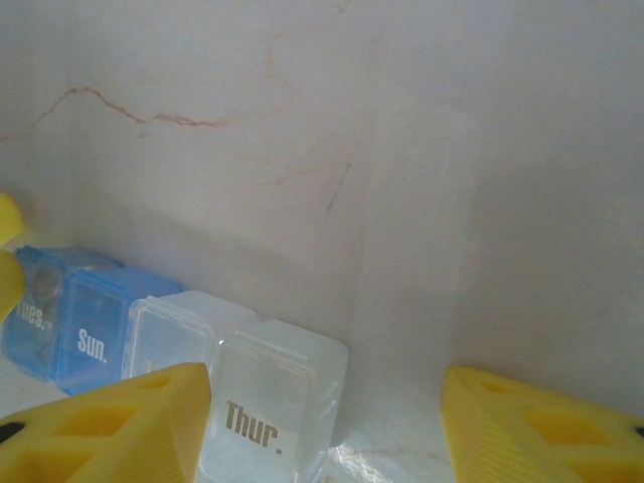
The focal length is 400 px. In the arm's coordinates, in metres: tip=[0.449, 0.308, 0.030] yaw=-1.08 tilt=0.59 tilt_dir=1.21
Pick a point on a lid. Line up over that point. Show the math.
Lid: at (99, 299)
Going straight down, the gripper lands at: (325, 382)
Gap right in the image ≈ -0.066 m
Gap up in the image ≈ 0.017 m
Image right, in the arm's axes = (cos(yaw), sin(yaw)) = (cos(-1.08), sin(-1.08)) = (0.471, -0.882)
Image up, in the arm's axes = (-sin(yaw), cos(yaw)) = (0.882, 0.471)
Move = gap right · image right + gap up · image up = -0.066 · (0.471, -0.882) + 0.017 · (0.882, 0.471) = (-0.016, 0.066) m
Goal = tip + move = (0.449, 0.308) + (-0.016, 0.066) = (0.433, 0.374) m
Length of the move = √((-0.016)² + 0.066²) = 0.068 m
Lined up to begin with (within 0.02 m)? 0.068 ≥ 0.02, so no
